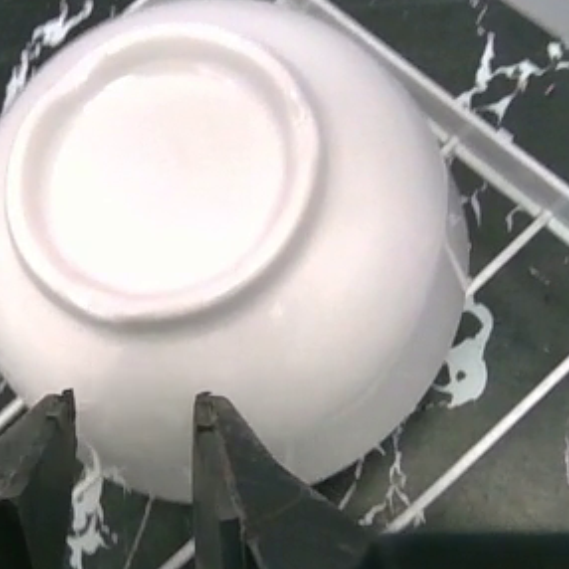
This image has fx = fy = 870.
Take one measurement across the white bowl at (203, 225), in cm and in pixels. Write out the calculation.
Actual span ≈ 10.2 cm
Edges: (32, 78), (405, 416)
Span in the image = √((405 - 32)² + (416 - 78)²) = 503 px
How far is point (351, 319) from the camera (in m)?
0.15
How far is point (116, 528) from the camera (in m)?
0.24
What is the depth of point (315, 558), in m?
0.08
